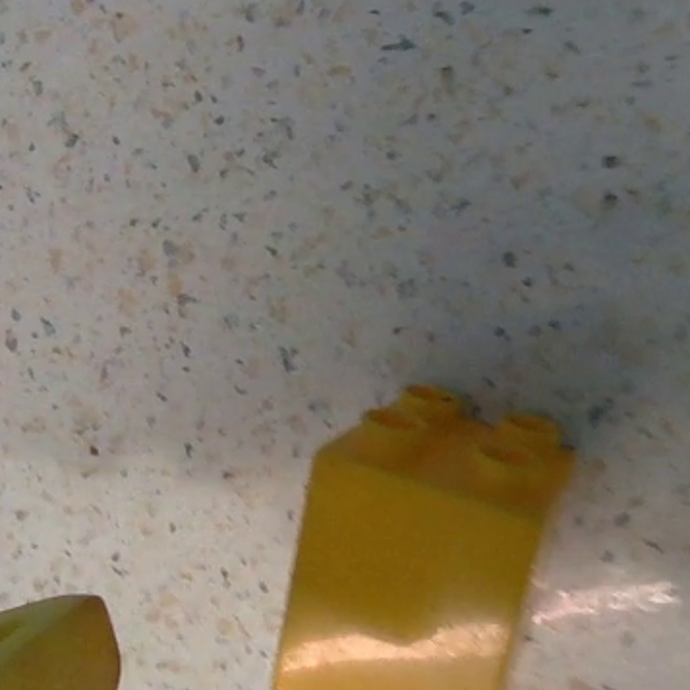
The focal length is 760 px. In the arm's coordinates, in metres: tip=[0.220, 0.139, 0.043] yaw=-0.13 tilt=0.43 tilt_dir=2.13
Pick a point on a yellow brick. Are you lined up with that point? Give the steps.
Yellow brick: at (422, 609)
Spot straight below the gripper: (477, 618)
Gap right in the picture: about -0.008 m
Gap up in the picture: about 0.000 m
Picture right, in the arm's axes = (cos(yaw), sin(yaw)) = (cos(-0.13), sin(-0.13)) = (0.992, -0.130)
Picture up, in the arm's axes = (-sin(yaw), cos(yaw)) = (0.130, 0.992)
Move = gap right * picture right + gap up * picture up = -0.008 * (0.992, -0.130) + 0.000 * (0.130, 0.992) = (-0.008, 0.001) m
New position = tip + move = (0.220, 0.139) + (-0.008, 0.001) = (0.212, 0.140) m
Length of the move = sqrt((-0.008)^2 + 0.001^2) = 0.008 m
Lined up (within 0.02 m)? 0.008 < 0.02, so yes
